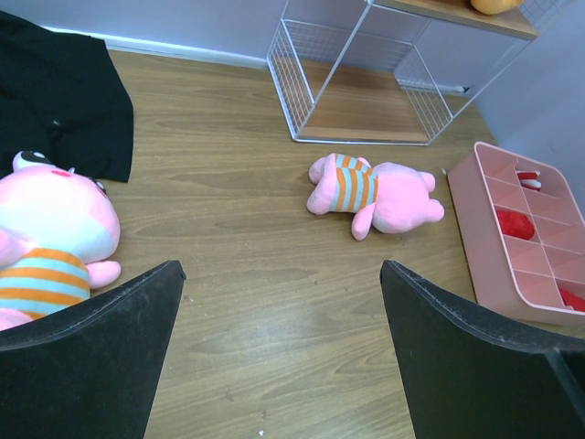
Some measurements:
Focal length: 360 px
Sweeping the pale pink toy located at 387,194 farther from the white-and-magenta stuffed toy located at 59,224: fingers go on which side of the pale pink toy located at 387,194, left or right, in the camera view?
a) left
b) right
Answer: a
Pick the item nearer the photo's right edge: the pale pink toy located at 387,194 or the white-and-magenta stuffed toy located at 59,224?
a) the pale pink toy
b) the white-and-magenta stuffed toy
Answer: a
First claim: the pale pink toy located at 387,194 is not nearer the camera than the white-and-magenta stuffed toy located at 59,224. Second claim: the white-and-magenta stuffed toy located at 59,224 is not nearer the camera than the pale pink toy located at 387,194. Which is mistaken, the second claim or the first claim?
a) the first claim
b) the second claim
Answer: b
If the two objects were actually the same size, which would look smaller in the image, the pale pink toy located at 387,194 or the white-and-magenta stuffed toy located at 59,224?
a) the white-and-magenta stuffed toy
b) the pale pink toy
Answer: b
